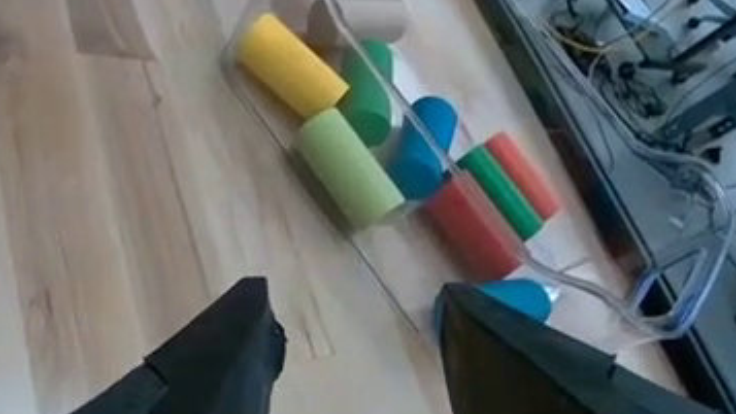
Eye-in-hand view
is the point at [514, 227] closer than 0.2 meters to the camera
no

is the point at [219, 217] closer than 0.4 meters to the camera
yes

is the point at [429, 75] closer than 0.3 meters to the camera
no

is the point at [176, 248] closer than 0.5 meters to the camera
yes

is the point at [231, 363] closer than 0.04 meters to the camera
no

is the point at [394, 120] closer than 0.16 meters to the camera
no

